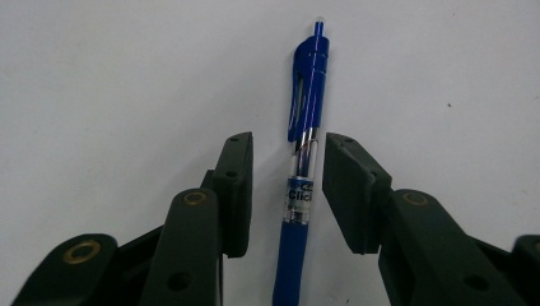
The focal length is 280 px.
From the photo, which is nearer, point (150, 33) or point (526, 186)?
point (526, 186)

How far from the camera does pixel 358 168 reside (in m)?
0.080

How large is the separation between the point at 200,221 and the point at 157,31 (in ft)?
0.386

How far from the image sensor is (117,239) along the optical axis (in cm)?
13.2

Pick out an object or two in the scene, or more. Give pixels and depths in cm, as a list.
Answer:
- blue click pen (302, 172): 11.2 cm

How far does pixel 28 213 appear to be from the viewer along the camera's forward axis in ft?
0.450

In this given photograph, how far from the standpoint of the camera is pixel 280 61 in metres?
0.133

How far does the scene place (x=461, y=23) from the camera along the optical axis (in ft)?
0.415

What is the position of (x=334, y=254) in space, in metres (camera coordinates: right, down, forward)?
(0.029, 0.045, 0.121)

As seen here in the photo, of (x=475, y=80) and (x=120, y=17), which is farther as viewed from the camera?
(x=120, y=17)

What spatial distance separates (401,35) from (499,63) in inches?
1.75

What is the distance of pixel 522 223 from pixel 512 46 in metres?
0.078

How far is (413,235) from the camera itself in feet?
0.197

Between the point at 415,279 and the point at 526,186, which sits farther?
the point at 526,186

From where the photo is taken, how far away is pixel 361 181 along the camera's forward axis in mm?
79

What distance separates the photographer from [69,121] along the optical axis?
14.0 cm

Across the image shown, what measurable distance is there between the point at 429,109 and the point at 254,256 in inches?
4.09

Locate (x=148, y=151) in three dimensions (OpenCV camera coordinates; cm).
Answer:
(-5.9, -0.1, 13.5)
